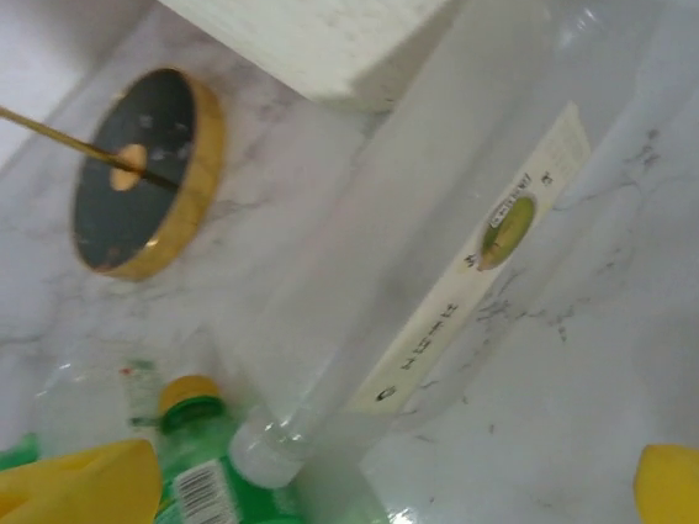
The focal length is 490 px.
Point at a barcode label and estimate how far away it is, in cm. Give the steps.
Position in the image: (210, 518)
Endpoints: (181, 512), (230, 497)
Apparent size = √((230 − 181)² + (512 − 497)²) = 51 px
Physical size ≈ 1.9 cm
Depth = focal length × physical size / apparent size = 490 × 1.9 / 51 = 18.3 cm
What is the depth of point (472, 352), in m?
0.19
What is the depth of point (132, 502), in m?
0.09
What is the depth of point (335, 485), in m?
0.21
